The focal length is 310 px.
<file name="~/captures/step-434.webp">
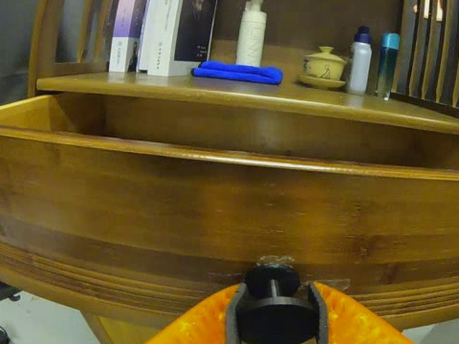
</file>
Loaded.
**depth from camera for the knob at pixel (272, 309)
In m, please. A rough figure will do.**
0.11

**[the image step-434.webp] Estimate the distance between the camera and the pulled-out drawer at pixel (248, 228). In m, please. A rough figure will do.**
0.14

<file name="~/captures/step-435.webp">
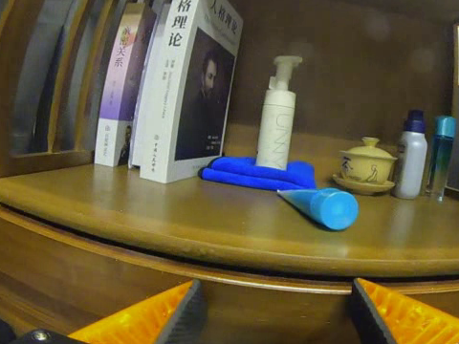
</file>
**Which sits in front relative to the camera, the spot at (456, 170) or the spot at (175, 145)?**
spot at (175, 145)

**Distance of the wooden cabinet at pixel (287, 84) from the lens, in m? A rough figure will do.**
0.39

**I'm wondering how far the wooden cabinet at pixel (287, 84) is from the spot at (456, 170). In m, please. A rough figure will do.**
0.32

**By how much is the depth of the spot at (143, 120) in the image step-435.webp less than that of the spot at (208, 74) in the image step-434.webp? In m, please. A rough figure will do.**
0.12

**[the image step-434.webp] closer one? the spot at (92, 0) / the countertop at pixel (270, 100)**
countertop at pixel (270, 100)

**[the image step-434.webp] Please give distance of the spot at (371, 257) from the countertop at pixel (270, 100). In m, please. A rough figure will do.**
0.19

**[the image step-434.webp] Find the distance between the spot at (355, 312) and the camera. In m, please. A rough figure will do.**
0.10

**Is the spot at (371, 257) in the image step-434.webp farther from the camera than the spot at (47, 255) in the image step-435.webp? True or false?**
False.

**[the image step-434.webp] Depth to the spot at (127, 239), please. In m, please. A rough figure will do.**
0.14

